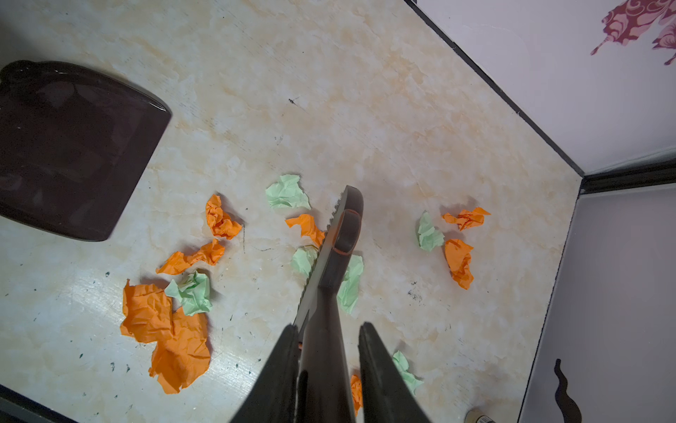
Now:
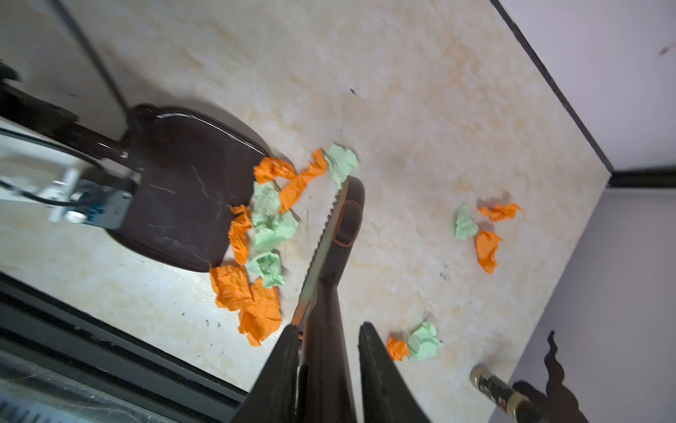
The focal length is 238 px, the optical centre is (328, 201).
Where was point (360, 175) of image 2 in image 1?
[306, 184]
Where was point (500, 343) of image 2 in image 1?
[495, 377]
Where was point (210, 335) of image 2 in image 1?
[115, 383]
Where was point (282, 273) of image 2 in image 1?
[211, 297]
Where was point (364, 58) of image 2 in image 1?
[302, 71]
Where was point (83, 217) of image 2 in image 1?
out of view
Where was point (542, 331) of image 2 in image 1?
[545, 359]
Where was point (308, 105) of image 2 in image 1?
[243, 115]
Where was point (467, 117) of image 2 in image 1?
[417, 124]
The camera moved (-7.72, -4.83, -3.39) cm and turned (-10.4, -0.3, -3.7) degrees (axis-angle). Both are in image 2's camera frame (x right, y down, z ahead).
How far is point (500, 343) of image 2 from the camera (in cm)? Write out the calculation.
In image 1: (495, 377)
Lens distortion: small, but non-square pixels can throw off triangulation
Estimated depth ≈ 46.0 cm
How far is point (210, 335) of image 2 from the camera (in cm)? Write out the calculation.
In image 1: (115, 383)
Lens distortion: small, but non-square pixels can throw off triangulation
Estimated depth ≈ 31.2 cm
